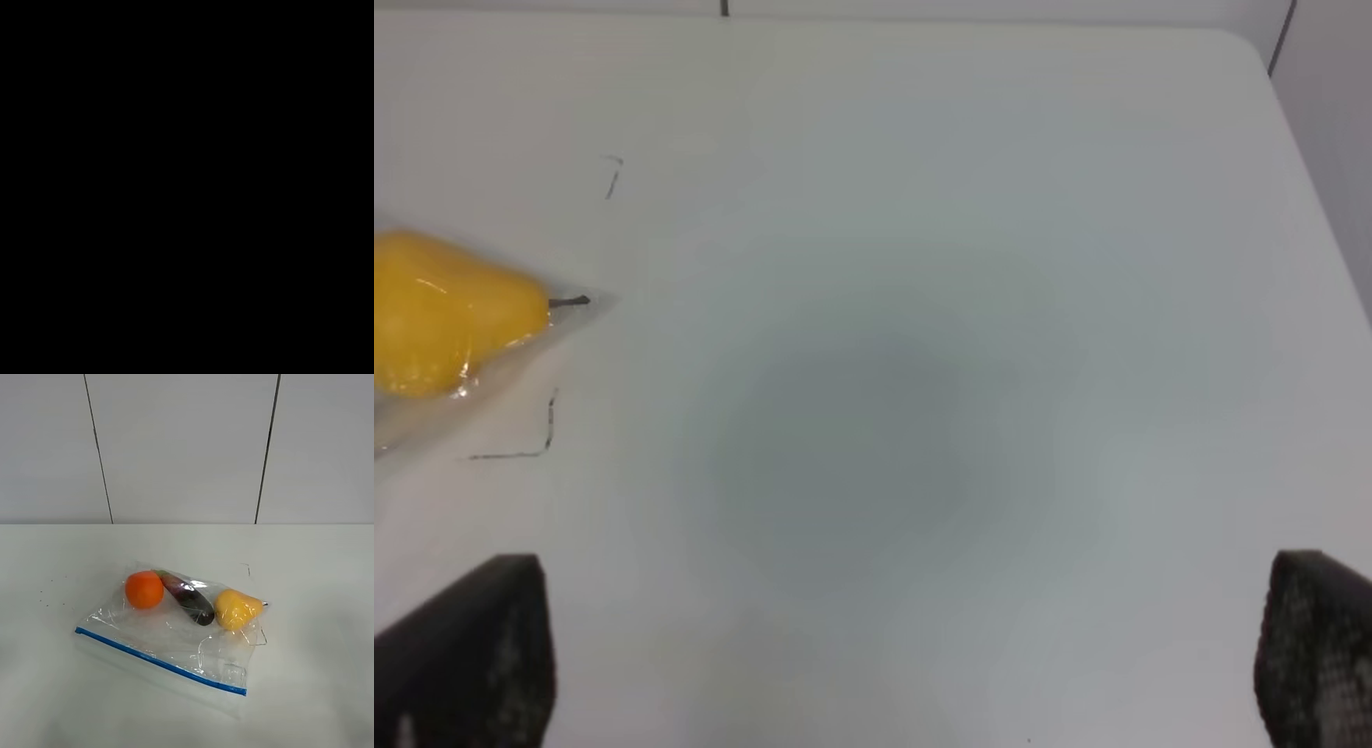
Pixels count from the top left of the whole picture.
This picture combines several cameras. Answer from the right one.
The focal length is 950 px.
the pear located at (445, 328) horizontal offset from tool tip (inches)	left 7
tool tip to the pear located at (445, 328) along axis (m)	0.31
